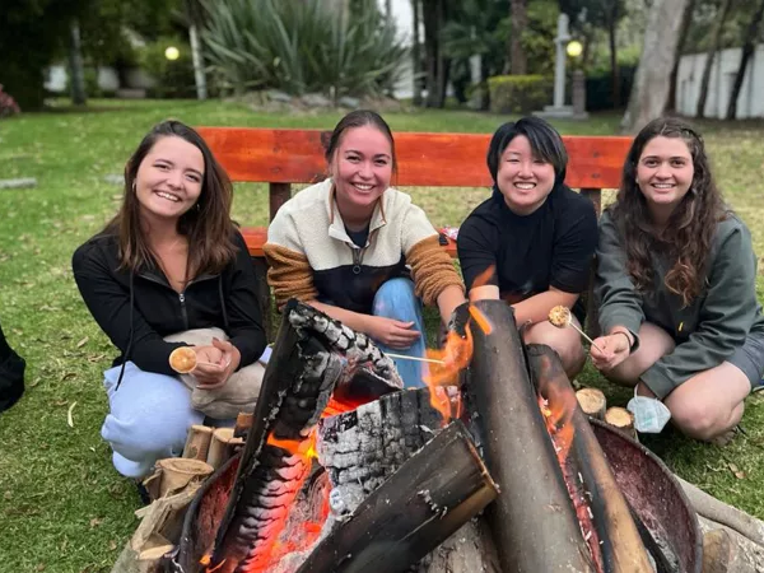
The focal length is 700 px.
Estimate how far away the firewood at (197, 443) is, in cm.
248.8
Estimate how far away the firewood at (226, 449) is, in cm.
245.7
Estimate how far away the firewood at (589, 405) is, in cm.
253.7
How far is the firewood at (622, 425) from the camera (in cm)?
254.1
